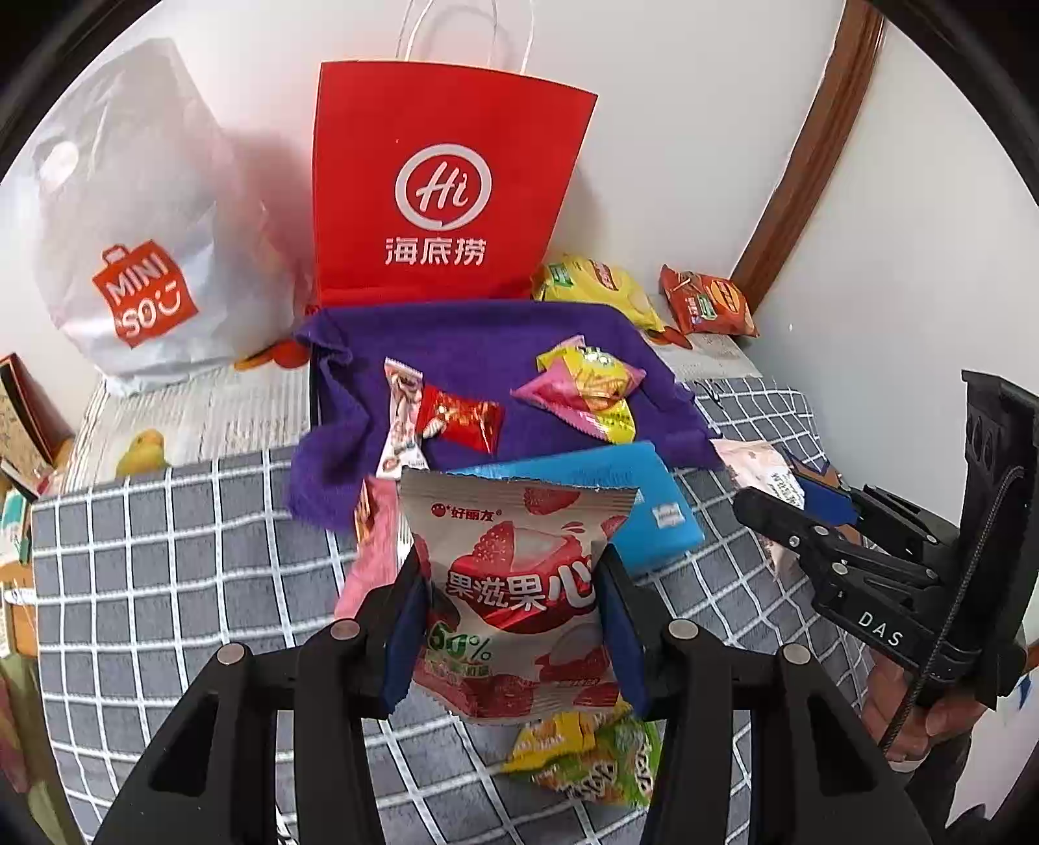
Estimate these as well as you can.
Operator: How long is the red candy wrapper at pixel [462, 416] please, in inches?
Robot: 2.6 in
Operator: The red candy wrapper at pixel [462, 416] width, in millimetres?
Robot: 35 mm
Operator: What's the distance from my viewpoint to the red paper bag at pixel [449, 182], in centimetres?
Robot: 28.4 cm
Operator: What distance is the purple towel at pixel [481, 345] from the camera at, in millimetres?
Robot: 393 mm
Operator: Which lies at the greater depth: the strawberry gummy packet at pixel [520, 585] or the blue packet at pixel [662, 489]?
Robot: The blue packet
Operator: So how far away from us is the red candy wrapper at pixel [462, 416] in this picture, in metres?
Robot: 0.296 m
